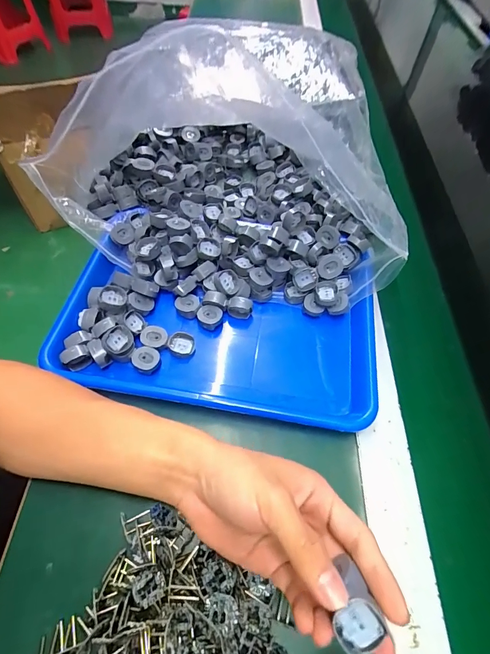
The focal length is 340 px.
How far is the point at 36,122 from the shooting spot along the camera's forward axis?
103.3cm

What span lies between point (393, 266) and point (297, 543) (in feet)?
0.887

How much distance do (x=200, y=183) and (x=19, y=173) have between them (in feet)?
3.185

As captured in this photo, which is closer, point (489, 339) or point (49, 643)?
point (49, 643)

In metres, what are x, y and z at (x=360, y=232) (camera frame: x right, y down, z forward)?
(0.149, -0.121, 0.441)

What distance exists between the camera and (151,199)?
17.39 inches

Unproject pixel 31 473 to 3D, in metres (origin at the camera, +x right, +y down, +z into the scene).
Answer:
(-0.173, 0.119, 0.278)

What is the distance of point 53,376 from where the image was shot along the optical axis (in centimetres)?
30.8

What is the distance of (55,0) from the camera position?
76.21 inches

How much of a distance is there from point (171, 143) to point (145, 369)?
1.155ft

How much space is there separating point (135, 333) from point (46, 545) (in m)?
0.200

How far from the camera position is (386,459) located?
1.072 feet

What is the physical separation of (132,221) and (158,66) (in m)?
0.178

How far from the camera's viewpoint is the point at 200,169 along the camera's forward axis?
0.505 meters

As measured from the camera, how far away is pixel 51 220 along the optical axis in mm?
1315

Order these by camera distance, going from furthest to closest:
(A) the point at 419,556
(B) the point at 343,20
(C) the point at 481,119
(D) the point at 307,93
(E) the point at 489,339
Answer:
(B) the point at 343,20, (E) the point at 489,339, (C) the point at 481,119, (D) the point at 307,93, (A) the point at 419,556

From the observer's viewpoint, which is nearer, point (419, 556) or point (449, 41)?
point (419, 556)

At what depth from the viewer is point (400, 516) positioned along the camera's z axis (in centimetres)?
30.1

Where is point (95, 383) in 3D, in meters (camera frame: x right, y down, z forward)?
(-0.140, 0.053, 0.323)

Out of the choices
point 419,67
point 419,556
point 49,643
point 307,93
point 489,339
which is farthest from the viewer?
point 419,67

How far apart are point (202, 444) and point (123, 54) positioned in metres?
0.327

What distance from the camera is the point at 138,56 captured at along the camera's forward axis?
0.298 m
